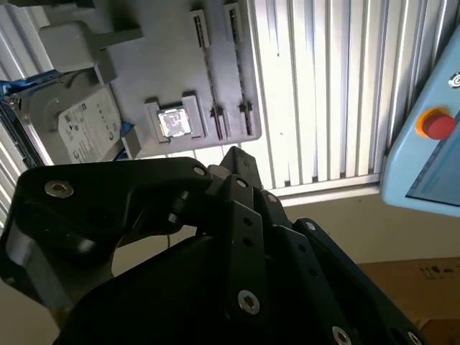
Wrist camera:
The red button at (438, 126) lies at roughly 0.32 m from the camera.
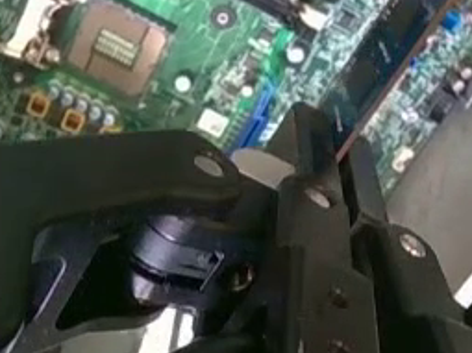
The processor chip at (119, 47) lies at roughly 0.35 m from the camera.
